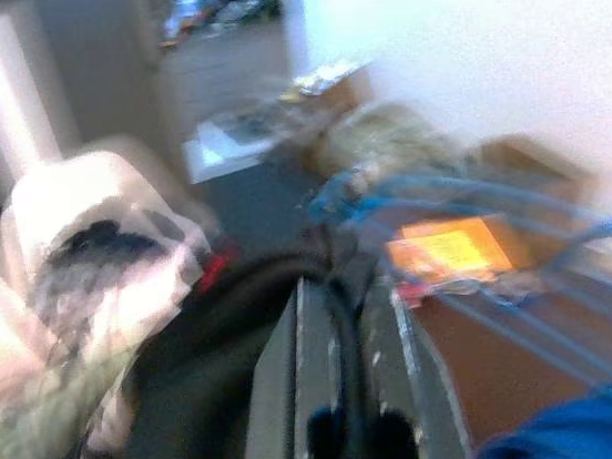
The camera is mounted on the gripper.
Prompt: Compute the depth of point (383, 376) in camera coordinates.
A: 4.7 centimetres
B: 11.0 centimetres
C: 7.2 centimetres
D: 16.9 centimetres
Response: C

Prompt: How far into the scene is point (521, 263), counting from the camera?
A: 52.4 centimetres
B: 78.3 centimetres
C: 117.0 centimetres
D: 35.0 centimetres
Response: A

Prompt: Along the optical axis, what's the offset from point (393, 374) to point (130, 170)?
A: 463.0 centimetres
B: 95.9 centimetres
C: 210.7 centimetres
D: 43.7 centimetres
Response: B

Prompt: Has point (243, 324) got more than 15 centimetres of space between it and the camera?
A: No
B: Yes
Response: A

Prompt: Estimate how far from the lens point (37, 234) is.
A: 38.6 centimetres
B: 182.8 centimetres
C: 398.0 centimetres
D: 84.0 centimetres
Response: D

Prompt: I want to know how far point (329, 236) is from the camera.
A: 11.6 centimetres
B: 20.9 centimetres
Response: A

